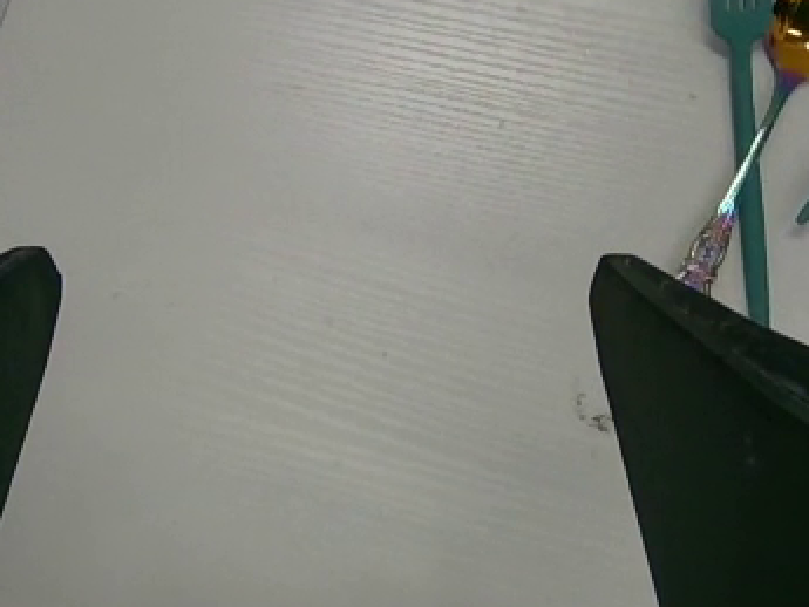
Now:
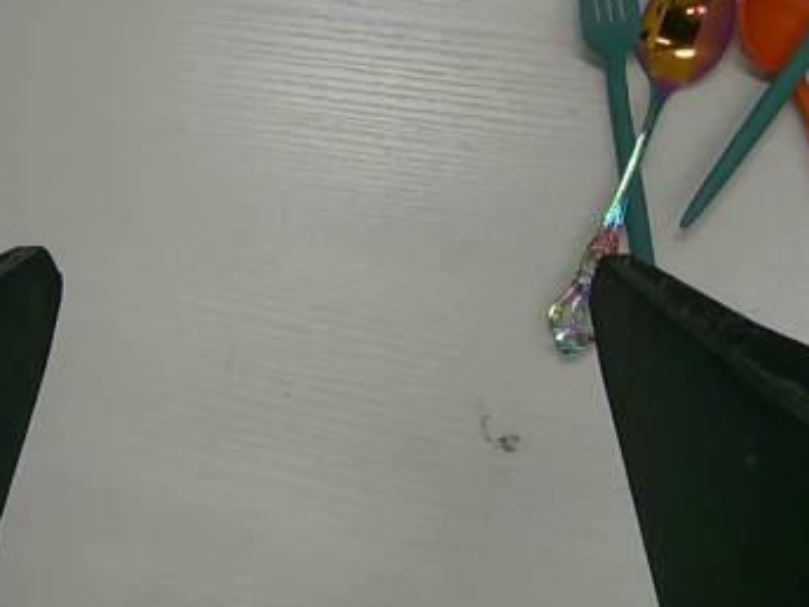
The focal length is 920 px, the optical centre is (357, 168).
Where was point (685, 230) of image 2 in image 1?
[801, 227]
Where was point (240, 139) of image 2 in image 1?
[355, 100]
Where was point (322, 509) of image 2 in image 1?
[411, 470]
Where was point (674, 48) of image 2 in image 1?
[804, 40]
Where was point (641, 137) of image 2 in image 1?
[762, 128]
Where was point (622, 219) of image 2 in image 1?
[736, 210]
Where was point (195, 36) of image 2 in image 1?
out of view
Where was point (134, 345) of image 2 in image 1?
[238, 293]
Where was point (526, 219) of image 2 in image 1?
[637, 201]
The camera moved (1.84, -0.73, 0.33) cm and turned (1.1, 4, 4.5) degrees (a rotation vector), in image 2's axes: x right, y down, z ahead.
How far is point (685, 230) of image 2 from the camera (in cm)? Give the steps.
Same point in image 1: (801, 227)
Lens distortion: small
Without the rotation = (801, 227) rotated by (-1.1, -4, -4.5) degrees = (729, 211)
Disparity in x = 729 - 685 = 44 px
Pixels from centre = 729 - 357 = 372 px
Depth = (focal length * move right - pixels from centre * move ahead) / disparity = (920 * 1.84 - 372 * 0.33) / 44 = (1692.8 - 122.76) / 44 = 1570.04 / 44 = 35.7 cm
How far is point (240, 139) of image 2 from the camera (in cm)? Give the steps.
Same point in image 1: (355, 100)
Lens distortion: small
Without the rotation = (355, 100) rotated by (-1.1, -4, -4.5) degrees = (286, 120)
Disparity in x = 286 - 240 = 46 px
Pixels from centre = 286 - 357 = -71 px
Depth = (focal length * move right - pixels from centre * move ahead) / disparity = (920 * 1.84 - (-71) * 0.33) / 46 = (1692.8 - (-23.43)) / 46 = 1716.23 / 46 = 37.3 cm
